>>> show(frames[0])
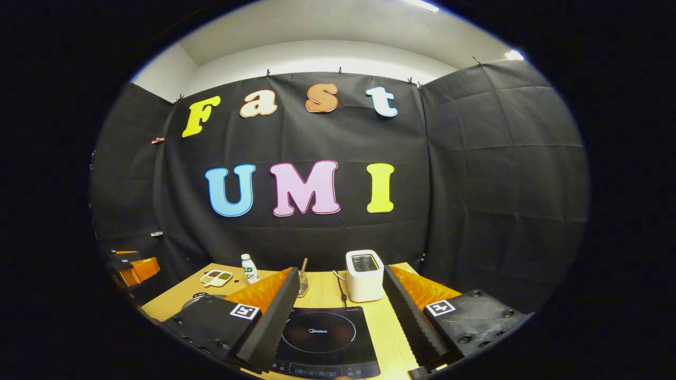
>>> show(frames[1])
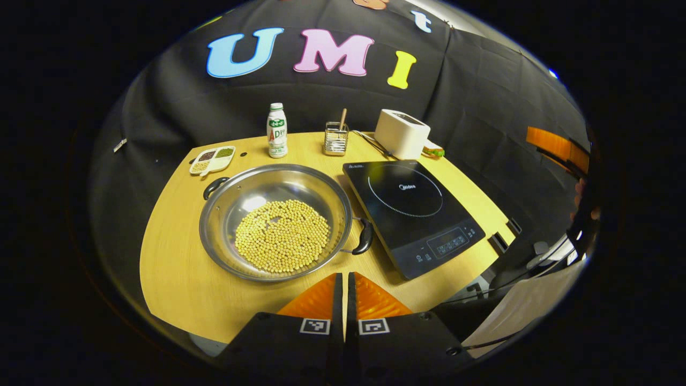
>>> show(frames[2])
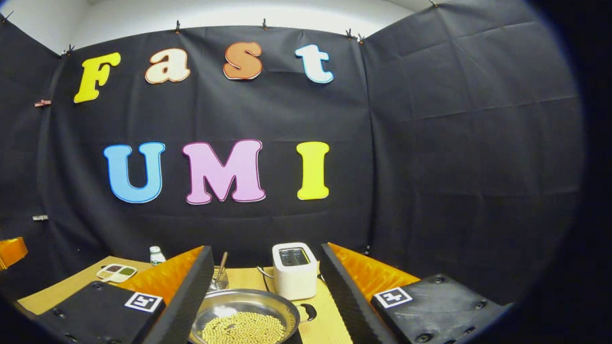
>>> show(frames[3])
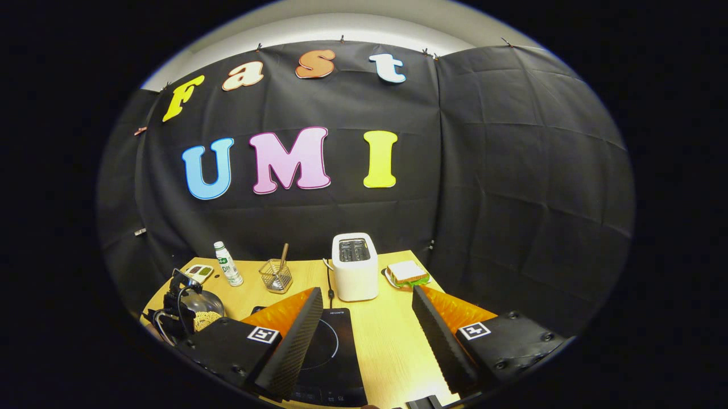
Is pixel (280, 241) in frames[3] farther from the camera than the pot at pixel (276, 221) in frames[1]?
Yes.
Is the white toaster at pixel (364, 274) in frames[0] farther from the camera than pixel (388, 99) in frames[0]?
No.
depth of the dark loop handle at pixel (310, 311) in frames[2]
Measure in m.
0.518 m.
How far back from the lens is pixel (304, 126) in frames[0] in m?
0.861 m.
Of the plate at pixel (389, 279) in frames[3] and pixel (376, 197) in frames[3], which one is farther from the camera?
Pixel (376, 197) in frames[3].
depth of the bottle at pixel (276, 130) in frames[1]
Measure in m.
0.460 m.
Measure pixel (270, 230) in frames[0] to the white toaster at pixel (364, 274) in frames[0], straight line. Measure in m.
0.606 m.
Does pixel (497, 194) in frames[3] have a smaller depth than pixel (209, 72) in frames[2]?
Yes.
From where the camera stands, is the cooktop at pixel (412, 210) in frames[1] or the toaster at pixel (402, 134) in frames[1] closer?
The cooktop.
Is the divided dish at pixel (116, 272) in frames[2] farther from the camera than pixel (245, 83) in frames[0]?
No.
